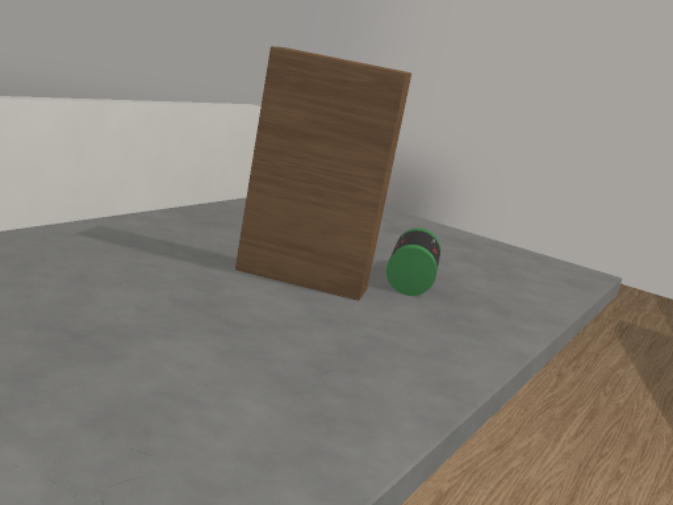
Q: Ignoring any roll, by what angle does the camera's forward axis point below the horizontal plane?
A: 15 degrees
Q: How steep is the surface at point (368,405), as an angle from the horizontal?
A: 0 degrees
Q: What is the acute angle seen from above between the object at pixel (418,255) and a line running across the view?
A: 80 degrees
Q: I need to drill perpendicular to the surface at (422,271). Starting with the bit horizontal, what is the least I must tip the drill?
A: 0 degrees
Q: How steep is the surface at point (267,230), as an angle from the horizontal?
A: 90 degrees
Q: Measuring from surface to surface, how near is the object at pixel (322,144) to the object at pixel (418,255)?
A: 2.0 cm
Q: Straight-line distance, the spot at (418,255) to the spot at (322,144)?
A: 17.3 cm
